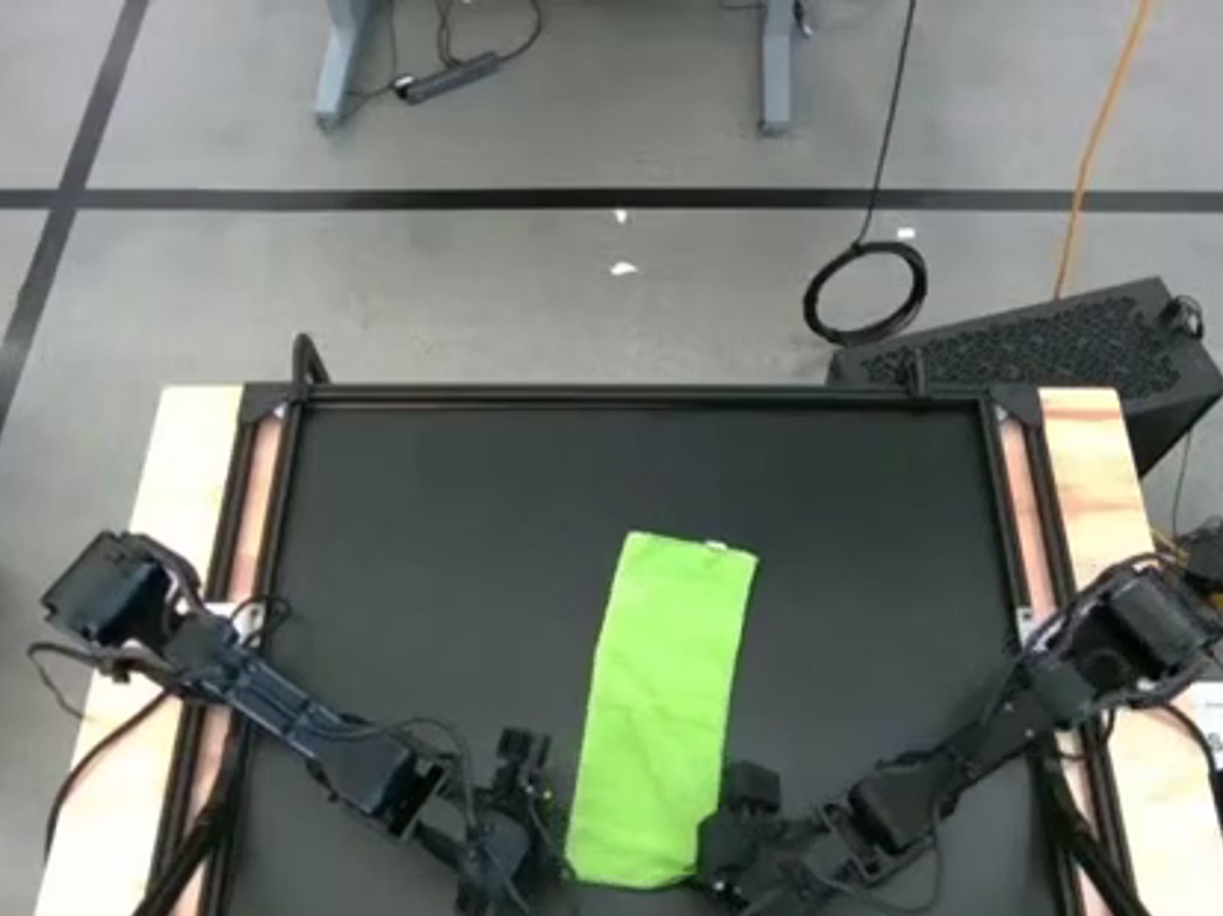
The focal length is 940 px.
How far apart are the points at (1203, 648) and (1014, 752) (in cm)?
14.6
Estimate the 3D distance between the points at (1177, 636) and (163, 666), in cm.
70.3
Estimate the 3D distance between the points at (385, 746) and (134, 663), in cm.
20.0
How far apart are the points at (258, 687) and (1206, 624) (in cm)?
67.7
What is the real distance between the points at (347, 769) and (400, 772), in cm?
4.6
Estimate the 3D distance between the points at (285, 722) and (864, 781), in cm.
46.1
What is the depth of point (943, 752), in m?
0.73
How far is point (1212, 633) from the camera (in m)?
0.65
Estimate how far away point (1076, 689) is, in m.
0.65
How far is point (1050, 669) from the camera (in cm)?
66.1
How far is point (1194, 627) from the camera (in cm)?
64.8
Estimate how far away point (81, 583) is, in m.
0.66
